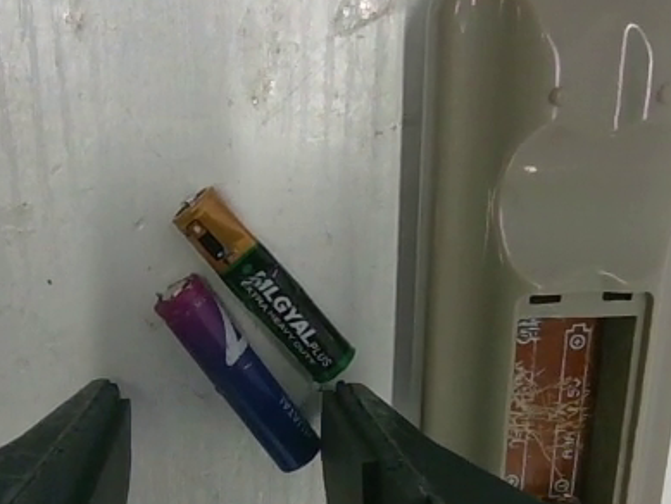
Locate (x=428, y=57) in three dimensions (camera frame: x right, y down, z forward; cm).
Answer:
(1.5, -3.3, 13.3)

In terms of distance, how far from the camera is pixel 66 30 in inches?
5.10

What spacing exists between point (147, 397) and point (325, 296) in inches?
1.61

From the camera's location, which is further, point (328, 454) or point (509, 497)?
point (328, 454)

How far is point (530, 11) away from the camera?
0.12 meters

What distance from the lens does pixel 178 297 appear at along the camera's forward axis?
136 millimetres

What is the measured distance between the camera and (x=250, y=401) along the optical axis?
0.14 meters

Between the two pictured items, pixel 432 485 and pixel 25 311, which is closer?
pixel 432 485

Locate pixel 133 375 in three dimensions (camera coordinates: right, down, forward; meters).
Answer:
(-0.040, 0.024, 0.145)

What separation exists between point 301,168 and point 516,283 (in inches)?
1.72

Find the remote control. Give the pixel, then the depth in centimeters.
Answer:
(566,189), 12.7 centimeters

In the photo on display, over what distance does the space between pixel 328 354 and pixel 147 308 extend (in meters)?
0.04

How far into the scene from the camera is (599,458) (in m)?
0.15

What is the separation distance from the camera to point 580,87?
12.5 cm

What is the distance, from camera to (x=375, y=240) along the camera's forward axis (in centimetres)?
14.7

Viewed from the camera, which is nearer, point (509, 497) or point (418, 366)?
point (509, 497)

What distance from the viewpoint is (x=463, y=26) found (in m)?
0.13
